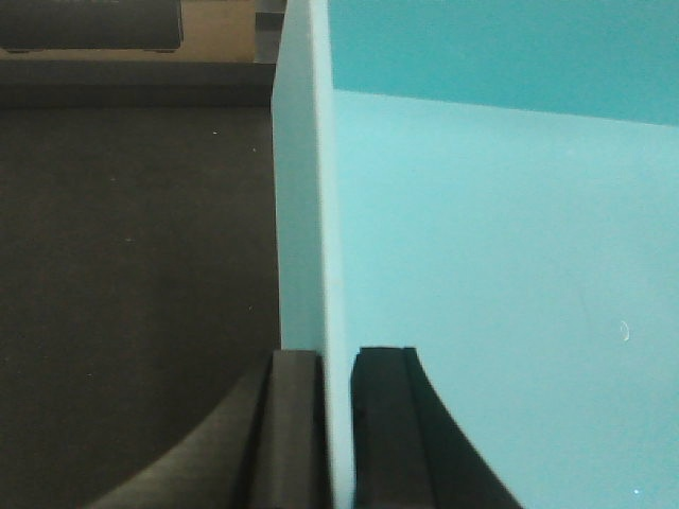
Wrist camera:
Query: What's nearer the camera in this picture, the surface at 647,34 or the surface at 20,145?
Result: the surface at 647,34
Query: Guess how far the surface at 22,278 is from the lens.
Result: 23.0 inches
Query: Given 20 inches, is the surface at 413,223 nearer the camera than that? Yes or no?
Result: yes
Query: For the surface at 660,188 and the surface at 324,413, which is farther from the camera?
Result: the surface at 660,188
